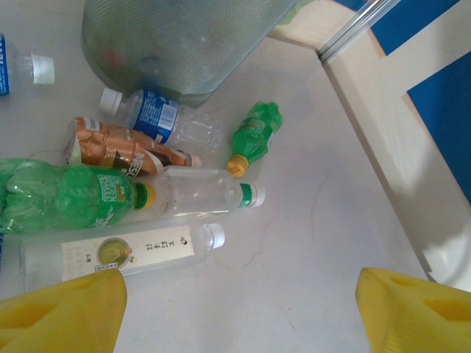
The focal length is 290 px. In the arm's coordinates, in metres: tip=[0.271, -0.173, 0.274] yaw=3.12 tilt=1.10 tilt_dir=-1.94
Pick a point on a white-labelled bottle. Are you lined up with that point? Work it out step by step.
White-labelled bottle: at (175, 125)
Where the gripper would land, going straight down: (94, 327)
Error right in the picture ≈ 0.035 m
Error up in the picture ≈ 0.228 m
Picture right, in the arm's axes = (cos(yaw), sin(yaw)) = (cos(3.12), sin(3.12)) = (-1.000, 0.022)
Picture up, in the arm's axes = (-sin(yaw), cos(yaw)) = (-0.022, -1.000)
Move = error right × picture right + error up × picture up = 0.035 × (-1.000, 0.022) + 0.228 × (-0.022, -1.000) = (-0.040, -0.227) m
Goal = tip + move = (0.271, -0.173) + (-0.040, -0.227) = (0.231, -0.400) m
Length of the move = √((-0.040)² + (-0.227)²) = 0.230 m
Lined up (within 0.02 m)? 0.230 ≥ 0.02, so no
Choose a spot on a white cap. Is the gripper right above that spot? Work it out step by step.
White cap: at (110, 102)
Where the gripper would land, going straight down: (94, 327)
Error right in the picture ≈ -0.044 m, ignoring height (the point only appears right of the landing spot because of the viewpoint)
Error up in the picture ≈ 0.237 m
Picture right, in the arm's axes = (cos(yaw), sin(yaw)) = (cos(3.12), sin(3.12)) = (-1.000, 0.022)
Picture up, in the arm's axes = (-sin(yaw), cos(yaw)) = (-0.022, -1.000)
Move = error right × picture right + error up × picture up = -0.044 × (-1.000, 0.022) + 0.237 × (-0.022, -1.000) = (0.039, -0.238) m
Goal = tip + move = (0.271, -0.173) + (0.039, -0.238) = (0.310, -0.411) m
Length of the move = √(0.039² + (-0.238)²) = 0.241 m
Lined up (within 0.02 m)? 0.241 ≥ 0.02, so no
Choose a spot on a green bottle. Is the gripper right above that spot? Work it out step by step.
Green bottle: at (263, 120)
Where the gripper would land, going straight down: (94, 327)
Error right in the picture ≈ 0.176 m
Error up in the picture ≈ 0.298 m
Picture right, in the arm's axes = (cos(yaw), sin(yaw)) = (cos(3.12), sin(3.12)) = (-1.000, 0.022)
Picture up, in the arm's axes = (-sin(yaw), cos(yaw)) = (-0.022, -1.000)
Move = error right × picture right + error up × picture up = 0.176 × (-1.000, 0.022) + 0.298 × (-0.022, -1.000) = (-0.183, -0.294) m
Goal = tip + move = (0.271, -0.173) + (-0.183, -0.294) = (0.088, -0.467) m
Length of the move = √((-0.183)² + (-0.294)²) = 0.346 m
Lined up (within 0.02 m)? 0.346 ≥ 0.02, so no
